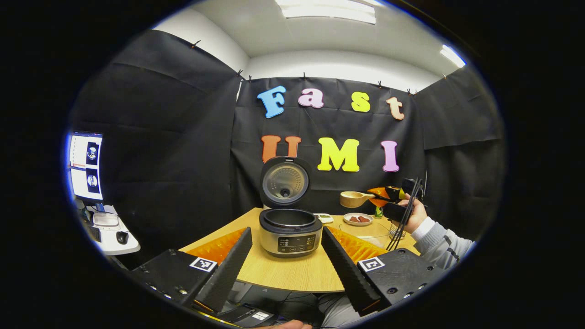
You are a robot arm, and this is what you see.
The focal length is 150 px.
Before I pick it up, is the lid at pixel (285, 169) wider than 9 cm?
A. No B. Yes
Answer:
B
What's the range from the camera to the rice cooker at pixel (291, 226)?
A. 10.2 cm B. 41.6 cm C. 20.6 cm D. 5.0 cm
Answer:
B
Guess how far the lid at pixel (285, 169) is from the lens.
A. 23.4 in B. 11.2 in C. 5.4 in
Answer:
A
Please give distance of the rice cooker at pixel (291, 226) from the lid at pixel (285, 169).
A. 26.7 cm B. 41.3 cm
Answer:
A
